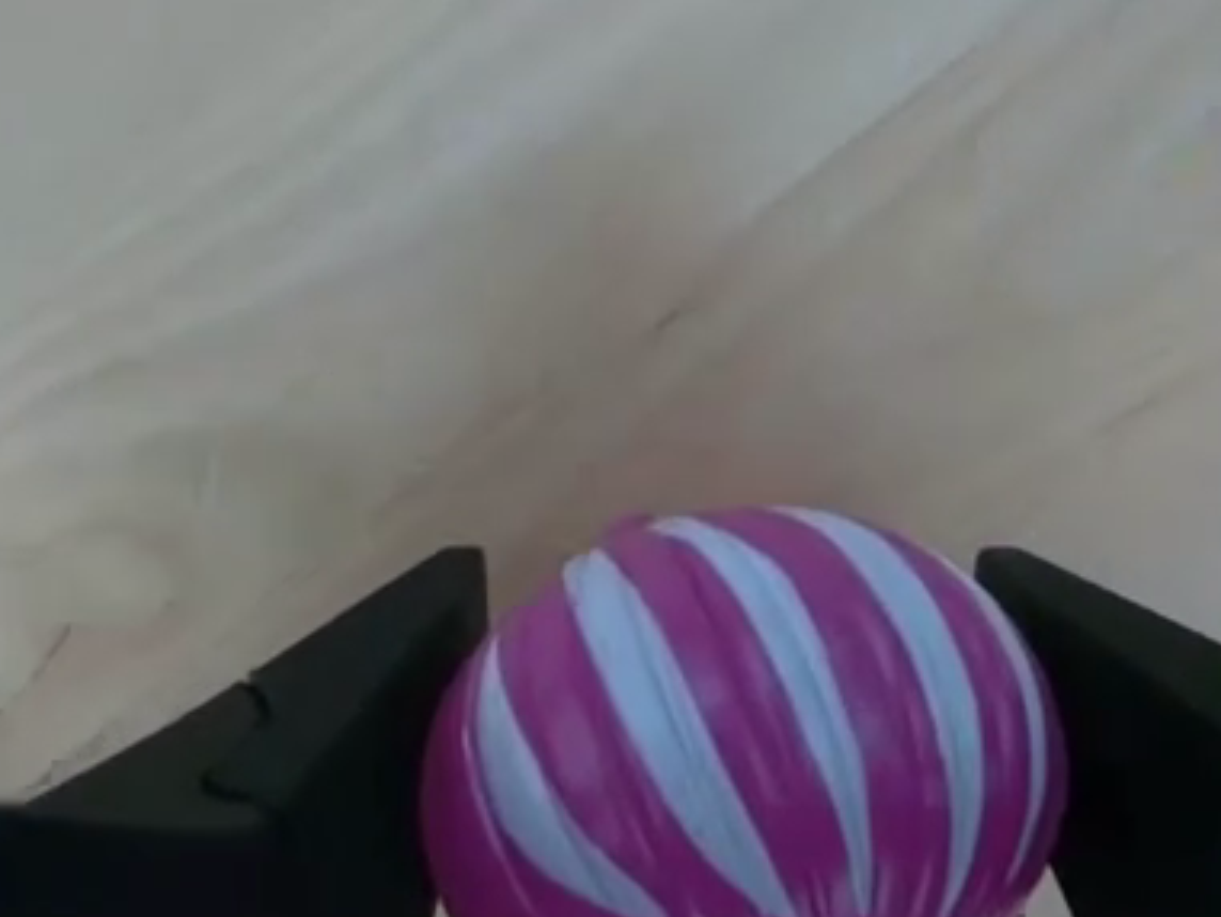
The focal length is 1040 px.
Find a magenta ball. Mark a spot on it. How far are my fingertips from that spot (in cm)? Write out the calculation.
Where the fingertips would meet: at (745, 604), depth ≈ 11.0 cm
Magenta ball: at (745, 793), depth ≈ 6.8 cm
Ahead = object depth - fingertip depth = 6.8 - 11.0 = -4.2 cm
Right of the fingertips ≈ -0.4 cm
Down from the fingertips ≈ 0.5 cm
Distance = √(ahead² + right² + down²) = √((-4.2)² + (-0.4)² + 0.5²) = 4.2 cm
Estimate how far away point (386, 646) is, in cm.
8.1
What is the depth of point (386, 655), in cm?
7.9
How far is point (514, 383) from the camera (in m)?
0.117
